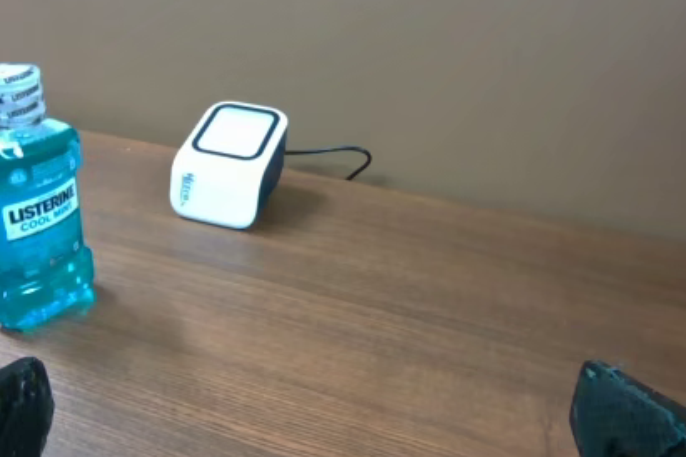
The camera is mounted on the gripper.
Prompt: how far ahead of the gripper tips is the mouthwash bottle near (19,162) along its axis
Response: 9.0 inches.

Prompt: Figure out whether the mouthwash bottle near (19,162) lies left or right of the hand.
Response: Left.

